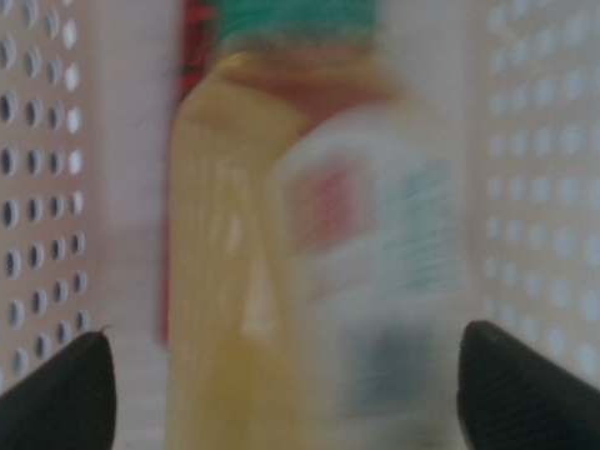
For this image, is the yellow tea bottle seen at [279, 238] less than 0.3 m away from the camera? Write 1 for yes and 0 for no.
1

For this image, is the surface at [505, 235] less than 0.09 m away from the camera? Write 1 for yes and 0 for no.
0

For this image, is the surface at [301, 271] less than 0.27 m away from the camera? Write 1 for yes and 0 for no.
1

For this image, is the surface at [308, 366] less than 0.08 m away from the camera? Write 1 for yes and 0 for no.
0

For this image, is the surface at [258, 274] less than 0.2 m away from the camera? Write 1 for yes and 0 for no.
1

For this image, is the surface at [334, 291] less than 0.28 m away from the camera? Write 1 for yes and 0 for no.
1

